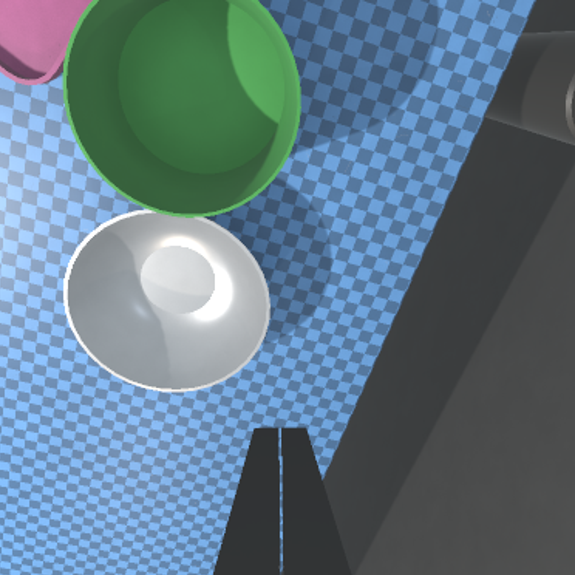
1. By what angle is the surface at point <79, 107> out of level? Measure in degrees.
90
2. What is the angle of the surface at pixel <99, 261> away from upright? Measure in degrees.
35
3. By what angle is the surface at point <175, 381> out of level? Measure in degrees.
71
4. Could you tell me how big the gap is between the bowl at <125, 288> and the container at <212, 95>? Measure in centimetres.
1
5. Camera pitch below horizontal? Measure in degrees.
65
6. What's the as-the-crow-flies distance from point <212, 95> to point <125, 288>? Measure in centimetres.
18
